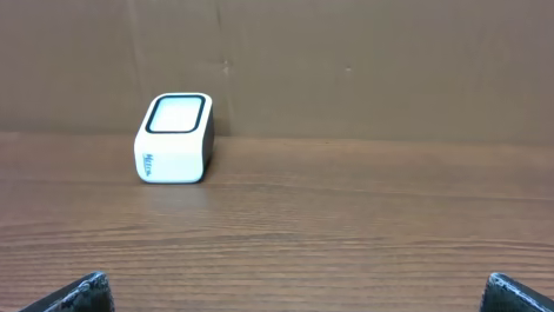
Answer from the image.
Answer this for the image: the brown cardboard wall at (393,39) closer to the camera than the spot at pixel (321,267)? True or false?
False.
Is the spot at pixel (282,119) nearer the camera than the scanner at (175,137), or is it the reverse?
scanner at (175,137)
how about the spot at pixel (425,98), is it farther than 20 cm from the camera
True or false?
True.
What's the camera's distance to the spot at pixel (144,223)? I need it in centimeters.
44.0
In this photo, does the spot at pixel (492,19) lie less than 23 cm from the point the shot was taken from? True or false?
False.
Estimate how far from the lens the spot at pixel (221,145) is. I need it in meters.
0.625
